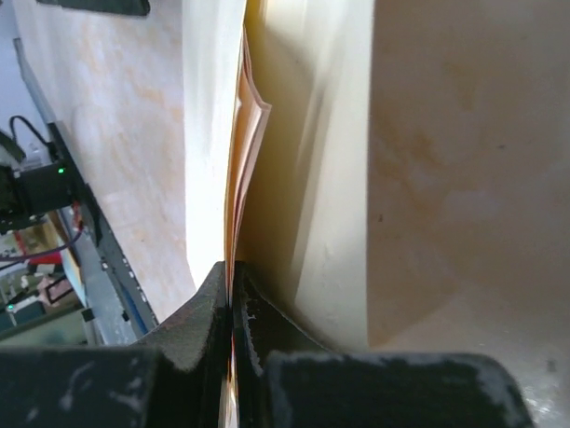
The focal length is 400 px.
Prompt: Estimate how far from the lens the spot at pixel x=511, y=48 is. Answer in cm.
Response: Roughly 8.0 cm.

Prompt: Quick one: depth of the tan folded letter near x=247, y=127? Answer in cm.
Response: I'd say 11.5 cm.

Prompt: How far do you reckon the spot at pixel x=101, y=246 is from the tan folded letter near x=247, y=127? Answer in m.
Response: About 0.471 m, straight-line.

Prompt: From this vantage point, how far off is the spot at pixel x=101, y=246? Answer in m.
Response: Estimated at 0.518 m.

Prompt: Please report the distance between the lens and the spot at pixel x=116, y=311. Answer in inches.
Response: About 22.9 in from the camera.

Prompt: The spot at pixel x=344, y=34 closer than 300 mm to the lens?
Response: yes

